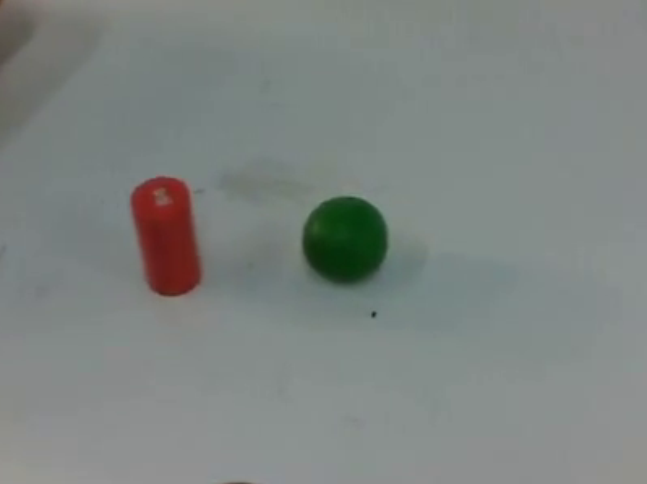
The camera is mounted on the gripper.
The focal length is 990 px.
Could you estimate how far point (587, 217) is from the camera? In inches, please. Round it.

22

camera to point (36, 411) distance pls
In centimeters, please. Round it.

46

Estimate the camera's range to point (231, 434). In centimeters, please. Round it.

45

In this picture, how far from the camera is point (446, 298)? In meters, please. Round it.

0.51

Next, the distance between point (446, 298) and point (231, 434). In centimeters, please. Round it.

14

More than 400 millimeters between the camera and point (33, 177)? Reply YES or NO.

YES

